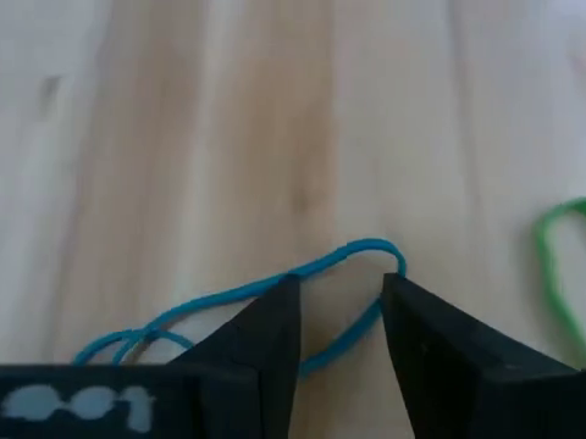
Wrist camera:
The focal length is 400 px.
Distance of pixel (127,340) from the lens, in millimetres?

107 millimetres

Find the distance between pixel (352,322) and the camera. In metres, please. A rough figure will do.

0.11 metres

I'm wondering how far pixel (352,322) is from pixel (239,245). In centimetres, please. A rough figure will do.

4 centimetres

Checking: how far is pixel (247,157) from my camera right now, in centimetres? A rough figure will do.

13 centimetres

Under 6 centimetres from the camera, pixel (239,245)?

no

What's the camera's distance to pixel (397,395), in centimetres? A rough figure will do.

10 centimetres

